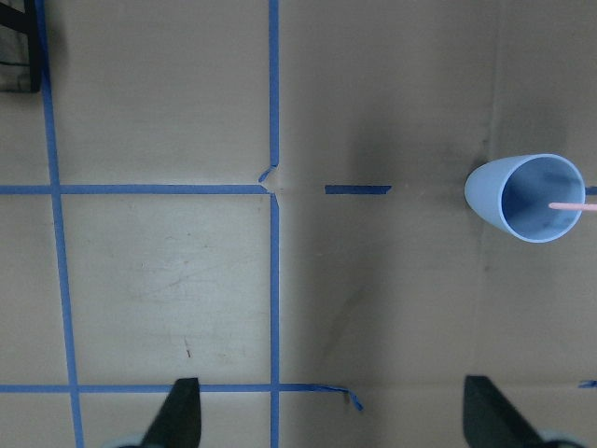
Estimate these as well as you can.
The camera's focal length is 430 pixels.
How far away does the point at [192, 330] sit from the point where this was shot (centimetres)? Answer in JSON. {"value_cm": 50.7}
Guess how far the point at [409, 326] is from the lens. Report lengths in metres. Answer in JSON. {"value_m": 0.512}
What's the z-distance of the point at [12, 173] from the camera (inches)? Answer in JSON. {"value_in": 18.5}
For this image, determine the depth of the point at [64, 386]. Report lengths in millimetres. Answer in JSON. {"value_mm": 516}
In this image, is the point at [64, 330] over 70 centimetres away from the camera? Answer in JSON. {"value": false}
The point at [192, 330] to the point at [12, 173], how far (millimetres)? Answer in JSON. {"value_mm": 263}
